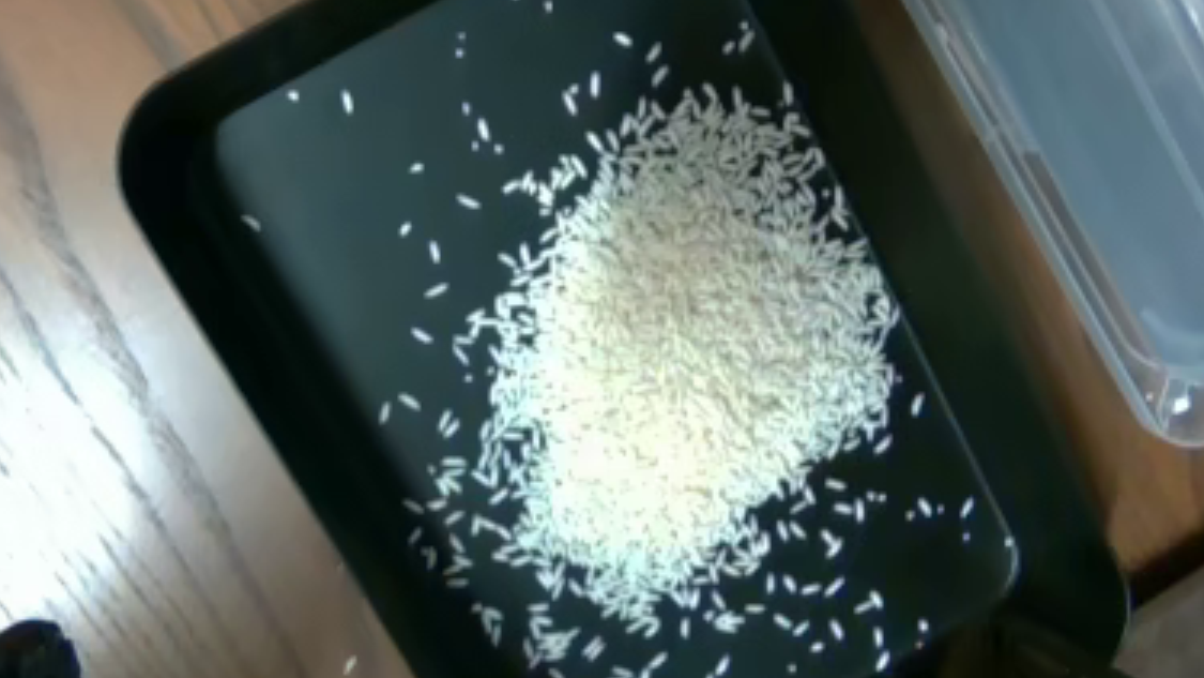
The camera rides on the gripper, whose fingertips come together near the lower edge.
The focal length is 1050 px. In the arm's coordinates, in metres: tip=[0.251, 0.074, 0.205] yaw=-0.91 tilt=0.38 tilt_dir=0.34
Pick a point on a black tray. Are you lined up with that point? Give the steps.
Black tray: pixel (431, 33)
Where the gripper would land: (416, 345)
Offset right in the picture ≈ 0.005 m
Offset up in the picture ≈ 0.089 m
Picture right, in the arm's axes = (cos(yaw), sin(yaw)) = (cos(-0.91), sin(-0.91)) = (0.614, -0.790)
Picture up, in the arm's axes = (-sin(yaw), cos(yaw)) = (0.790, 0.614)
Move = offset right × picture right + offset up × picture up = 0.005 × (0.614, -0.790) + 0.089 × (0.790, 0.614) = (0.073, 0.051) m
Target = tip + move = (0.251, 0.074) + (0.073, 0.051) = (0.324, 0.125) m
Distance to move = √(0.073² + 0.051²) = 0.089 m
Lined up (within 0.02 m)? 0.089 ≥ 0.02, so no
